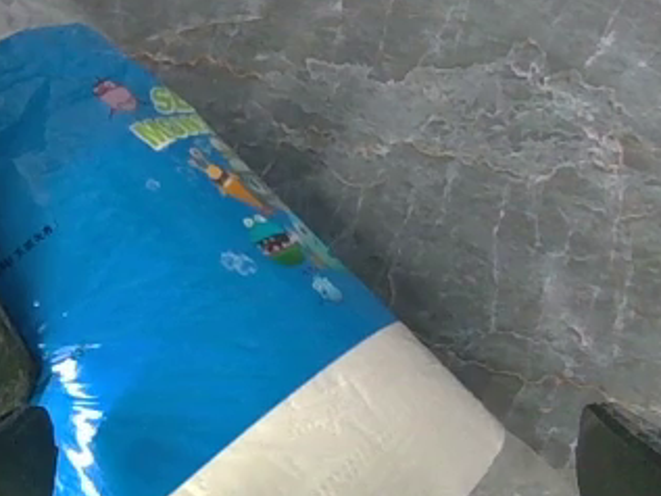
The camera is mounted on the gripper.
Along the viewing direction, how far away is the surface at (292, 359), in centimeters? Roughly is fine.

17 cm.

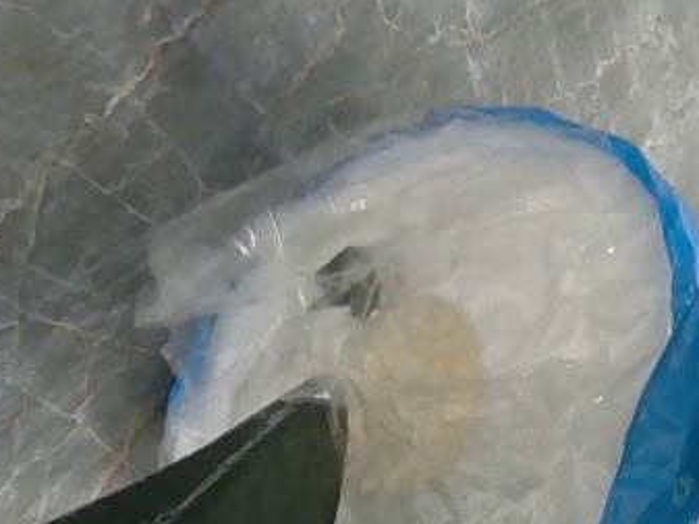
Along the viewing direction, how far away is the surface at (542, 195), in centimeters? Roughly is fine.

14 cm.

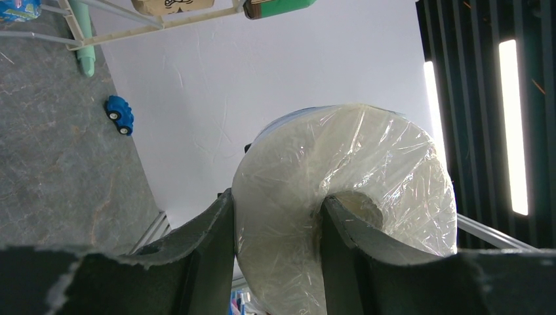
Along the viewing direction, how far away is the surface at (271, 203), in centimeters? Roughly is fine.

12 cm.

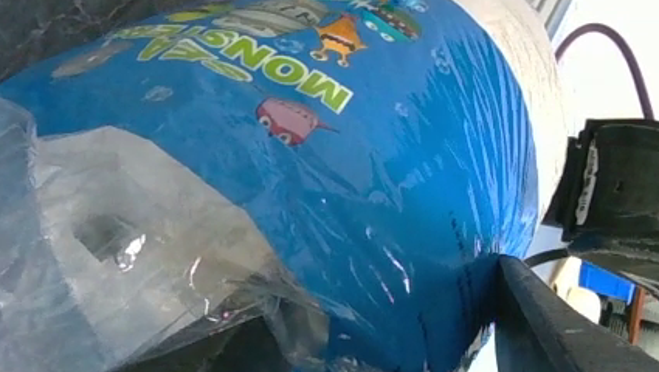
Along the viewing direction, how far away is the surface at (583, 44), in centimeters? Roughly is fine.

69 cm.

